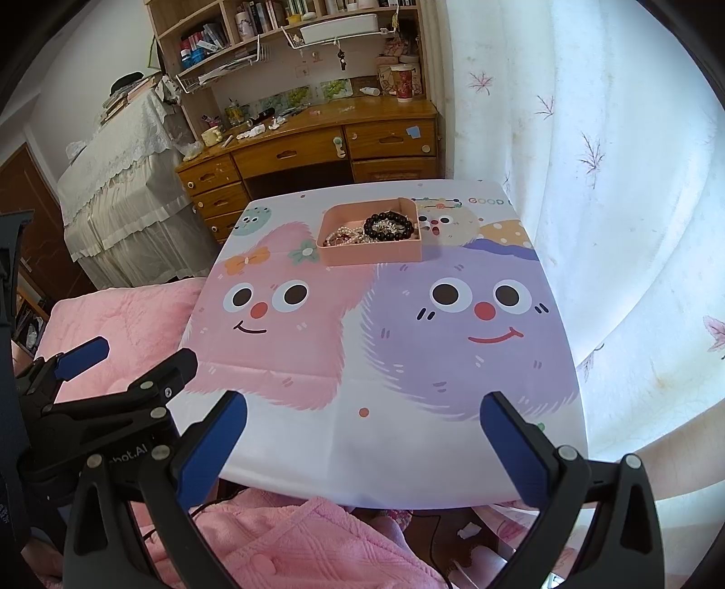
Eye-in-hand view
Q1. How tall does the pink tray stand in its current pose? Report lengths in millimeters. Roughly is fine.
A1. 35mm

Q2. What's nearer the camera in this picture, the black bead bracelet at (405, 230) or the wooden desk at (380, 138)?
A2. the black bead bracelet

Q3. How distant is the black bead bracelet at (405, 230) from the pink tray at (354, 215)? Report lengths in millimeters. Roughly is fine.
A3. 126mm

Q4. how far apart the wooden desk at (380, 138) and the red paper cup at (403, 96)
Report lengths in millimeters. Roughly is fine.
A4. 265mm

